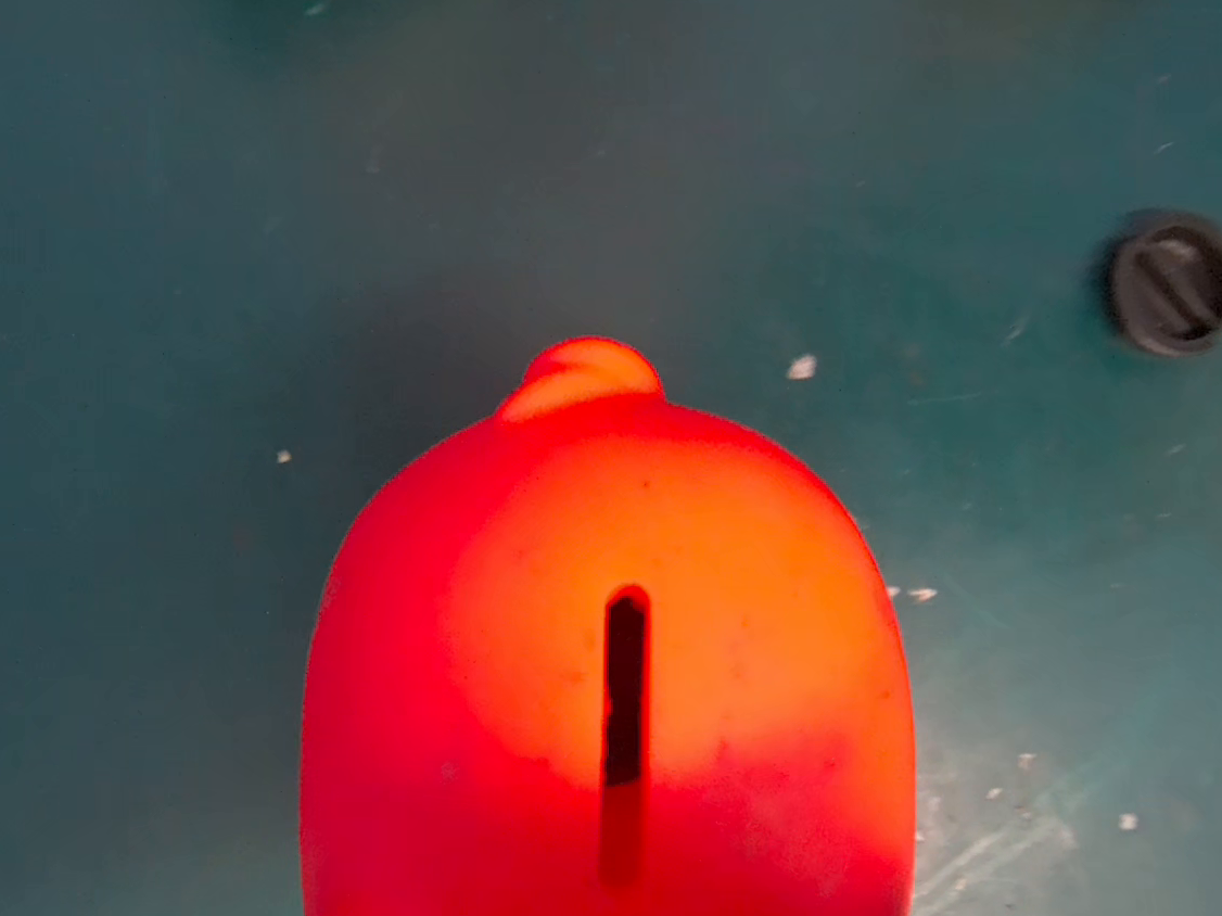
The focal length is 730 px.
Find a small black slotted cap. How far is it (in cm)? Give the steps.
Position in the image: (1175, 274)
Opposite edges: (1175, 212), (1175, 356)
Size in the image = 356 - 212 = 144 px
Physical size ≈ 3.6 cm
Distance = focal length * physical size / size in the image = 730 * 3.6 / 144 = 18.2 cm
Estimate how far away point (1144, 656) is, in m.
0.19
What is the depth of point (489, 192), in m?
0.18
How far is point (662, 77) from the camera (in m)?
0.19
